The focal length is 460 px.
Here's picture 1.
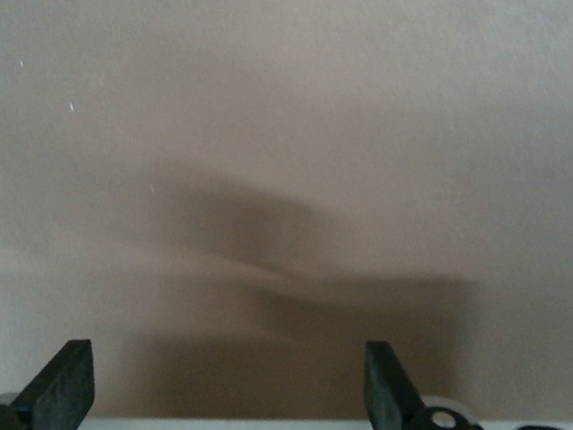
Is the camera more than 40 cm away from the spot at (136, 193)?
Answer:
No.
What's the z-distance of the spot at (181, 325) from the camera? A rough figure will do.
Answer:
23 cm.
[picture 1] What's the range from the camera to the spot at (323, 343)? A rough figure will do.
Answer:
24 cm.
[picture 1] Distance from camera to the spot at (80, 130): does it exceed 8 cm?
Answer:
Yes.
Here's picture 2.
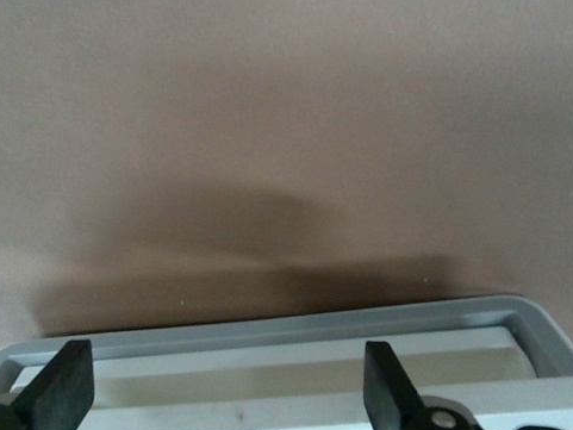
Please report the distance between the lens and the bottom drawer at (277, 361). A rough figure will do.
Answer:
23 cm.
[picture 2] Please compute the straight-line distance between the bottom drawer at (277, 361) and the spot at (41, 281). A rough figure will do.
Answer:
13 cm.
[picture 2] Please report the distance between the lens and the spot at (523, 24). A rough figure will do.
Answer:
17 cm.
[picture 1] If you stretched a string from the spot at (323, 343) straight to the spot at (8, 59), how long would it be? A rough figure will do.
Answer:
19 cm.
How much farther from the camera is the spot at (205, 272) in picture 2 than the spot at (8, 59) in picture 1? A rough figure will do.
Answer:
6 cm.
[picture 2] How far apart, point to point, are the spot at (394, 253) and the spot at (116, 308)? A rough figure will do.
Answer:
15 cm.
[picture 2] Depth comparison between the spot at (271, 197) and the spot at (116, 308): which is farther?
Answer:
The spot at (116, 308).
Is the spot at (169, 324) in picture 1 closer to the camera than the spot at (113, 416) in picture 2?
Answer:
No.
